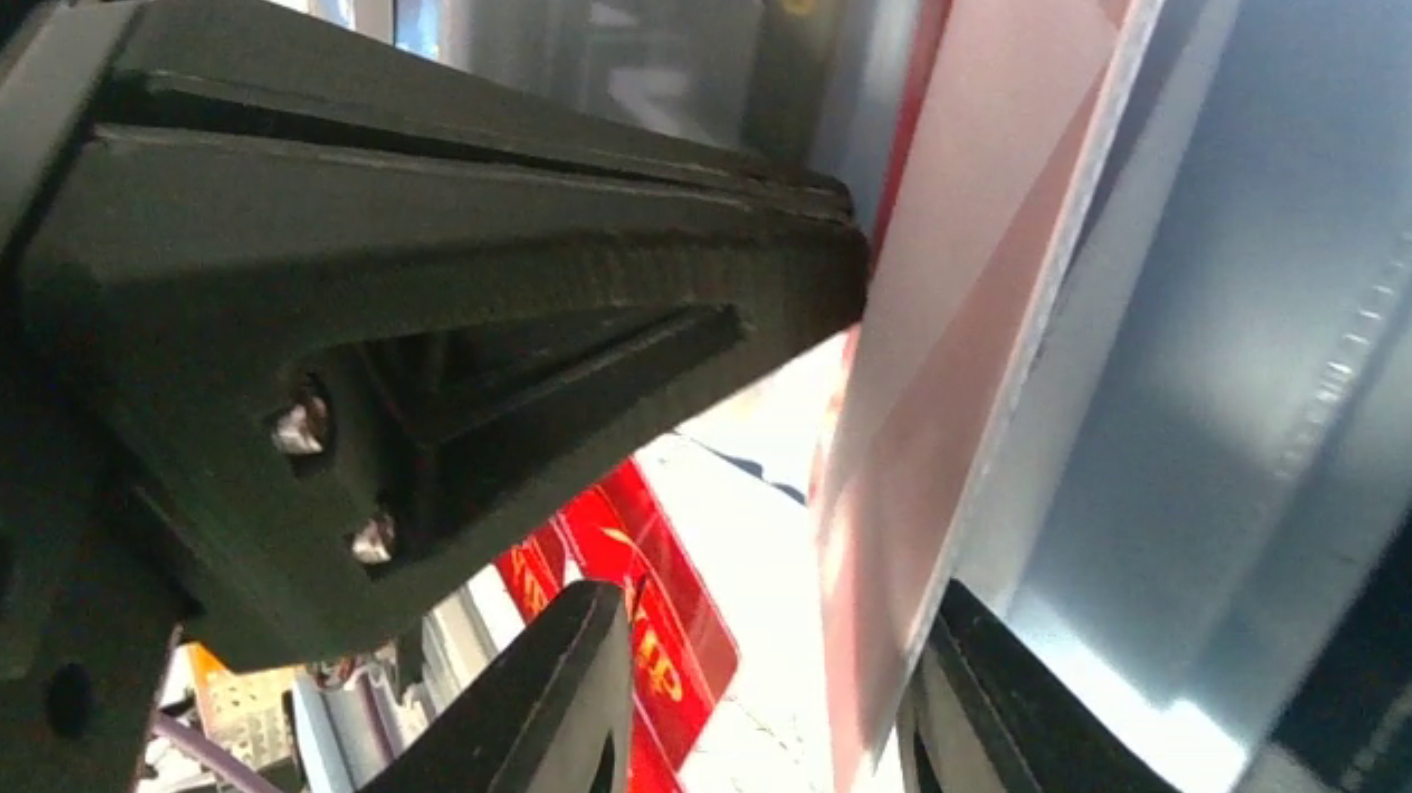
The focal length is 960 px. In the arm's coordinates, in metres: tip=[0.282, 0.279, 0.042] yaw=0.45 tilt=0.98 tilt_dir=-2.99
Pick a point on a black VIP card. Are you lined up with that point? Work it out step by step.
Black VIP card: pixel (617, 18)
Spot straight below the gripper: (874, 590)
Error right in the picture ≈ -0.056 m
Error up in the picture ≈ 0.063 m
Picture right, in the arm's axes = (cos(yaw), sin(yaw)) = (cos(0.45), sin(0.45)) = (0.900, 0.435)
Picture up, in the arm's axes = (-sin(yaw), cos(yaw)) = (-0.435, 0.900)
Move = error right · picture right + error up · picture up = -0.056 · (0.900, 0.435) + 0.063 · (-0.435, 0.900) = (-0.078, 0.032) m
Target = tip + move = (0.282, 0.279) + (-0.078, 0.032) = (0.204, 0.311) m
Distance to move = √((-0.078)² + 0.032²) = 0.084 m
Lined up (within 0.02 m)? 0.084 ≥ 0.02, so no
